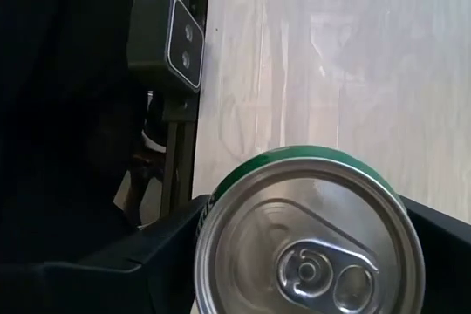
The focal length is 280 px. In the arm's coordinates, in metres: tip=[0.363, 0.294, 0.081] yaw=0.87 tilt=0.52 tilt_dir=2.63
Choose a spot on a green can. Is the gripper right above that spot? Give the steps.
Green can: at (310, 235)
Where the gripper would land: (300, 205)
Gap right in the image ≈ 0.003 m
Gap up in the image ≈ -0.007 m
Image right, in the arm's axes = (cos(yaw), sin(yaw)) = (cos(0.87), sin(0.87)) = (0.645, 0.764)
Image up, in the arm's axes = (-sin(yaw), cos(yaw)) = (-0.764, 0.645)
Move = gap right × image right + gap up × image up = 0.003 × (0.645, 0.764) + (-0.007) × (-0.764, 0.645) = (0.007, -0.002) m
Goal = tip + move = (0.363, 0.294) + (0.007, -0.002) = (0.370, 0.292) m
Length of the move = √(0.007² + (-0.002)²) = 0.007 m
Lined up (within 0.02 m)? 0.007 < 0.02, so yes
